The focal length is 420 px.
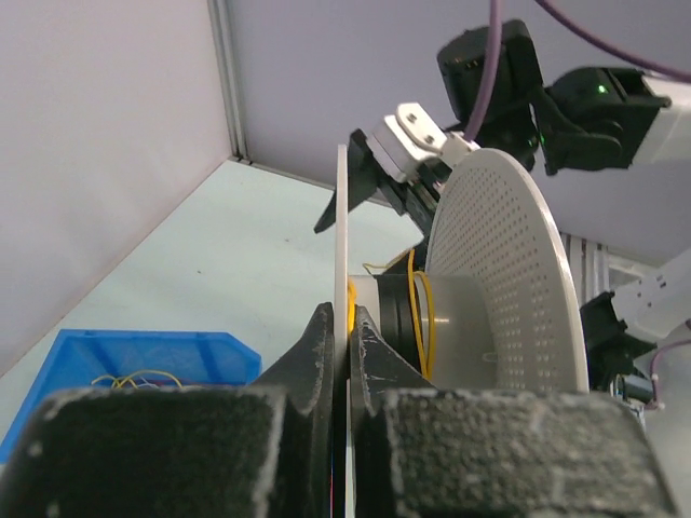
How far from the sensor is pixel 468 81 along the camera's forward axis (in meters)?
0.311

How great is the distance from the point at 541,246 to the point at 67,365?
560mm

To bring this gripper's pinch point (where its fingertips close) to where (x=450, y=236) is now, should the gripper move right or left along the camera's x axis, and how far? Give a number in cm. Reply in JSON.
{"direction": "right", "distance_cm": 5.7}

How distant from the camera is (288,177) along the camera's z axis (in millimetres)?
927

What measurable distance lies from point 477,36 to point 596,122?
0.110 m

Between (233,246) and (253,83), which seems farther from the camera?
(253,83)

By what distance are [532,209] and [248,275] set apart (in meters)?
0.631

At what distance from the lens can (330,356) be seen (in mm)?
97

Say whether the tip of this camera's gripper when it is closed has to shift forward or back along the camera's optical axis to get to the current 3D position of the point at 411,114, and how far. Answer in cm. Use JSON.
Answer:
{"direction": "forward", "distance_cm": 13.6}

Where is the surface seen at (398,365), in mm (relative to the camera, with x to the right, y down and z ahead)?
(11, 22, 91)

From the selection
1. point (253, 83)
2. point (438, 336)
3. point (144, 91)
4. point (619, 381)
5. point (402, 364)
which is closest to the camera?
point (402, 364)

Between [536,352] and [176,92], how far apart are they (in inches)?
30.96

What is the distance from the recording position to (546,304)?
0.441 feet

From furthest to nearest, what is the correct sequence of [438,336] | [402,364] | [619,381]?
[619,381] > [438,336] > [402,364]

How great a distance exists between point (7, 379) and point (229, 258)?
0.354m

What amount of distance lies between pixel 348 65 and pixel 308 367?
30.65 inches

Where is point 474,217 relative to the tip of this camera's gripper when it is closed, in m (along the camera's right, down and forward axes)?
(0.060, -0.038, 0.045)

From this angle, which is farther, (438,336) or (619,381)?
(619,381)

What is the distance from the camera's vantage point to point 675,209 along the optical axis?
730 mm

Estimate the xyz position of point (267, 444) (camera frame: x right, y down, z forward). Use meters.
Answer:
(-0.007, 0.015, 0.035)

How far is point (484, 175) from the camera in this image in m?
0.181

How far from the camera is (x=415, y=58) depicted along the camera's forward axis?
71.8 cm

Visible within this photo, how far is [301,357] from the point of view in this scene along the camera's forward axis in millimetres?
96

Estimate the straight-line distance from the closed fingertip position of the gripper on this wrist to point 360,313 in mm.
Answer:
17

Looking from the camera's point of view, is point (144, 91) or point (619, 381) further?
point (144, 91)

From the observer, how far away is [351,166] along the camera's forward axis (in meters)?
0.367

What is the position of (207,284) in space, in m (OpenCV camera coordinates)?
(-0.238, 0.037, 0.709)
